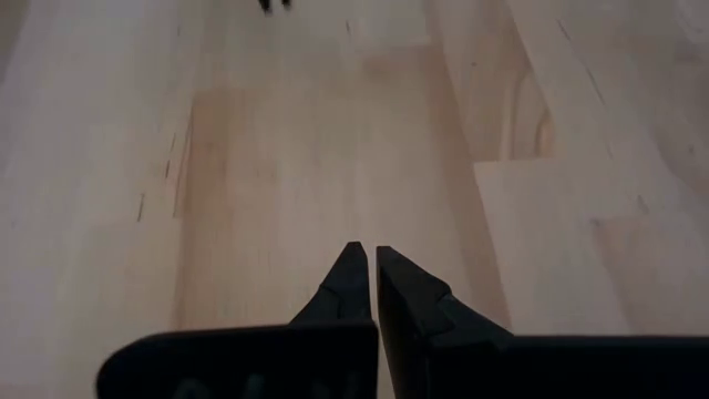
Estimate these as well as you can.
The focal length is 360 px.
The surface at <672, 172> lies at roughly 168 millimeters from the camera.
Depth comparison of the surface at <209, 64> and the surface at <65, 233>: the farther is the surface at <209, 64>.
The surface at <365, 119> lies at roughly 184 millimeters from the camera.
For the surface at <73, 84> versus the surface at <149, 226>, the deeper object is the surface at <73, 84>.
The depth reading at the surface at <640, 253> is 153 millimeters.
